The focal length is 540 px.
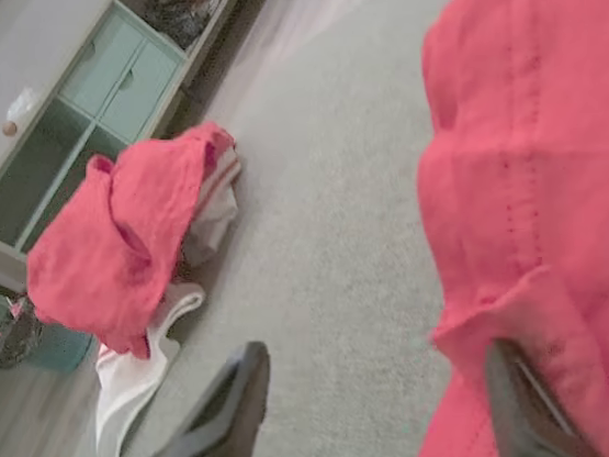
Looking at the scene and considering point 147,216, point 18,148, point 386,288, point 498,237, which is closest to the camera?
point 498,237

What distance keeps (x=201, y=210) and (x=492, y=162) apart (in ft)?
0.843

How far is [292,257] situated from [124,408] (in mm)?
143

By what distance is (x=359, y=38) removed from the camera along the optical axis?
0.358m

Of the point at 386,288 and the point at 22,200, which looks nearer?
the point at 386,288

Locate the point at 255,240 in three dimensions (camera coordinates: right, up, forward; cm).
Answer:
(-2.6, -0.7, 30.8)

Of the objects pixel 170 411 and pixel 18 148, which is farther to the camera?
pixel 18 148

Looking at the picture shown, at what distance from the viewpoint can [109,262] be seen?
1.047ft

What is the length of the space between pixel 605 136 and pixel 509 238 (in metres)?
0.025

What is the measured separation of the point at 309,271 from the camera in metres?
0.242

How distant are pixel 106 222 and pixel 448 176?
258 millimetres

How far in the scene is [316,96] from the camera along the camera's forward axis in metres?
0.356

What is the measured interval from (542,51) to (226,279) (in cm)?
23.3

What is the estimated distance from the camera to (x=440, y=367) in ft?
0.511

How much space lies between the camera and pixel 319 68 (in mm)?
384

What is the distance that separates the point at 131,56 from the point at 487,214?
215.4 centimetres

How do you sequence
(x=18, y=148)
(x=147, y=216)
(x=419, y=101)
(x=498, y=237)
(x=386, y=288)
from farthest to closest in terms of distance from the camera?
(x=18, y=148) → (x=147, y=216) → (x=419, y=101) → (x=386, y=288) → (x=498, y=237)

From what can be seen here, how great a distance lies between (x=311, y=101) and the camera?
0.357 metres

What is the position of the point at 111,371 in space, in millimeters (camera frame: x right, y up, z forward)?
(-136, -103, 399)

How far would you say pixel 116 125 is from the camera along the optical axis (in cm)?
202.6

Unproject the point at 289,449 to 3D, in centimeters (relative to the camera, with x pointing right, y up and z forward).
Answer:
(-0.5, -8.0, 19.3)

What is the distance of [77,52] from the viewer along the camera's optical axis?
1964mm

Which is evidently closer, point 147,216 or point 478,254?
point 478,254
